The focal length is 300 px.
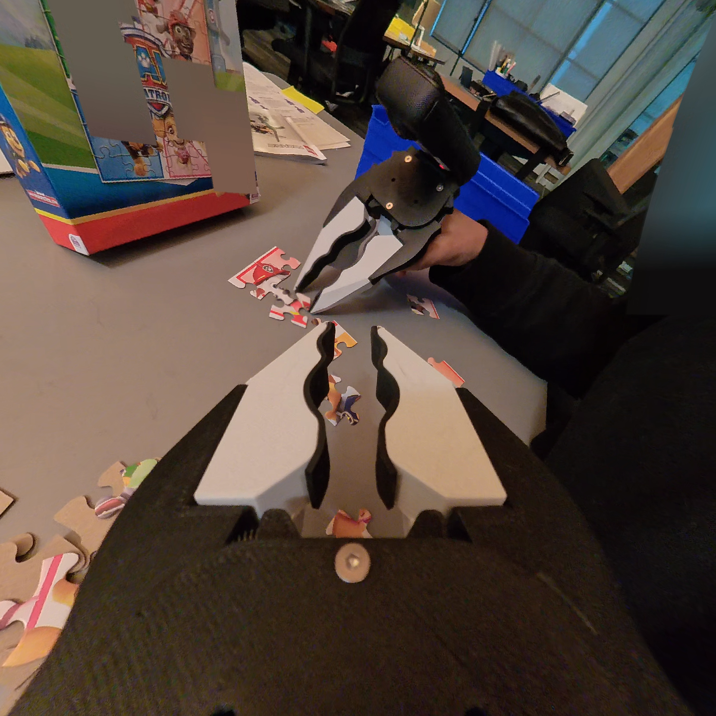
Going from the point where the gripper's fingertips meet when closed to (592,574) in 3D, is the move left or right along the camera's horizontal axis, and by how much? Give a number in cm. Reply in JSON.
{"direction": "right", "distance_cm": 4.1}

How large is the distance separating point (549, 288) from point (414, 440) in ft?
1.105

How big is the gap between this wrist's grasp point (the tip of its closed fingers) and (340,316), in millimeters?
153

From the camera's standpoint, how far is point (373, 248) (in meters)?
0.259

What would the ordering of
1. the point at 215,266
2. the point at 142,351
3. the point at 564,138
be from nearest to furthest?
the point at 142,351, the point at 215,266, the point at 564,138

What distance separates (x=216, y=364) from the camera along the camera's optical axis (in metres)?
0.218

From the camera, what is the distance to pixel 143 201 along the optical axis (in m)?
0.228

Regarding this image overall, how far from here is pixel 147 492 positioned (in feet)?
0.212

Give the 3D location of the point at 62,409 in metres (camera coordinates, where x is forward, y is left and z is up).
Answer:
(0.166, 0.163, -0.028)

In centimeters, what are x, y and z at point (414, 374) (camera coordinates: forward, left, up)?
(10.1, -1.9, -0.6)

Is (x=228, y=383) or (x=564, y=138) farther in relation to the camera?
(x=564, y=138)

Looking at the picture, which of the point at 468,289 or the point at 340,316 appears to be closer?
the point at 340,316

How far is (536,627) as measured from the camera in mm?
43

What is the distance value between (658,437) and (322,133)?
2.180 ft

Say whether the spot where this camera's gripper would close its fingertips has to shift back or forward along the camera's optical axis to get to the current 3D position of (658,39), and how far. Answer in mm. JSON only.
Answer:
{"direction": "forward", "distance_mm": 3909}

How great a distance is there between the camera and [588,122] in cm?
493.8

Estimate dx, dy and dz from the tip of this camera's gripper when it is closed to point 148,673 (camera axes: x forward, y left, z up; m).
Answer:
(-0.113, 0.027, -0.056)

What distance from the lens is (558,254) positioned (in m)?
1.849

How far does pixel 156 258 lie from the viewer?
0.820ft

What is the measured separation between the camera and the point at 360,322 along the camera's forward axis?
1.016 ft

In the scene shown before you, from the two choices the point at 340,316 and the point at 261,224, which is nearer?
the point at 340,316

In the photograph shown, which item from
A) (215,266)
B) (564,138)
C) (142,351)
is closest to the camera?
(142,351)

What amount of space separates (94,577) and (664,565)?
10.94 inches

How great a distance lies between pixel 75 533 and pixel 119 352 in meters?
0.104

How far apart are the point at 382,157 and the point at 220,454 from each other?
51.6cm

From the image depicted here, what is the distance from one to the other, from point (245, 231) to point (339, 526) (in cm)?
29.3

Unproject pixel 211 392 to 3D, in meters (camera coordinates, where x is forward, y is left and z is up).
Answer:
(0.205, 0.100, -0.024)
